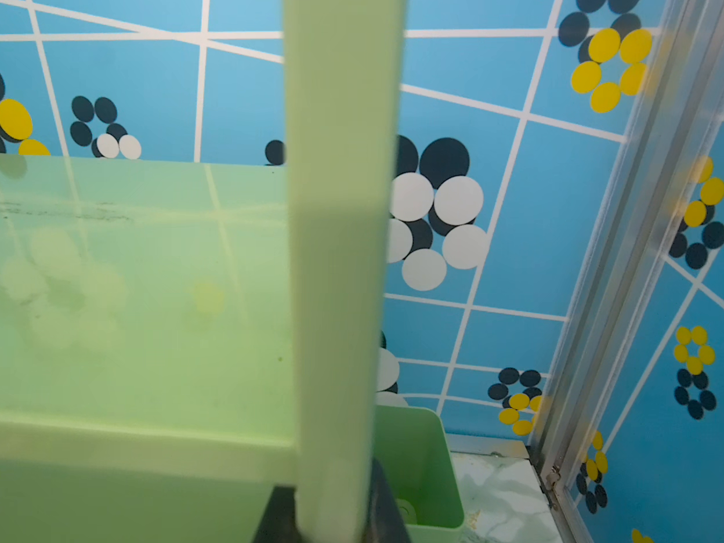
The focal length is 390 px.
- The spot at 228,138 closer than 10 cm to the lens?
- No.
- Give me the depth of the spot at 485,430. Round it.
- 46 cm.
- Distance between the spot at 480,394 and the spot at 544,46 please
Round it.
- 31 cm.
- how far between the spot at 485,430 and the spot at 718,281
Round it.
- 25 cm.
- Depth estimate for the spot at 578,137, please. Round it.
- 33 cm.
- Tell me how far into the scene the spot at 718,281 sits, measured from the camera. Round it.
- 29 cm.
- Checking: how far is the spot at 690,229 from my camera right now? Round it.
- 31 cm.
